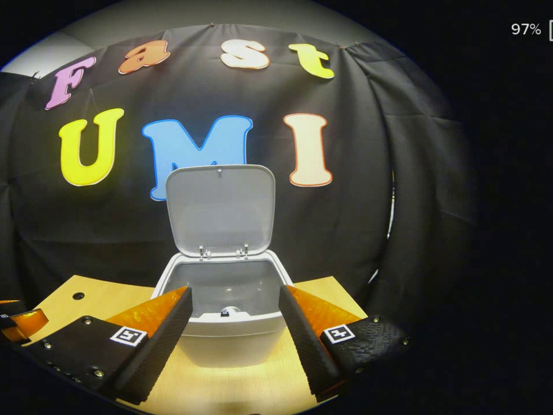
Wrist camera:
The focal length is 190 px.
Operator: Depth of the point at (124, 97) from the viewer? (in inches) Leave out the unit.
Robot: 13.8
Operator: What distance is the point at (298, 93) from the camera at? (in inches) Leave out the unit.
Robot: 22.3
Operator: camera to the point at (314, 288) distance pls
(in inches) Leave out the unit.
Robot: 25.5
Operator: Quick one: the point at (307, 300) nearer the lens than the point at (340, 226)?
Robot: Yes
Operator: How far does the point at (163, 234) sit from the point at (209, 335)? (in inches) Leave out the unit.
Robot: 17.9
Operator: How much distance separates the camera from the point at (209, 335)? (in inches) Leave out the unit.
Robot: 6.9
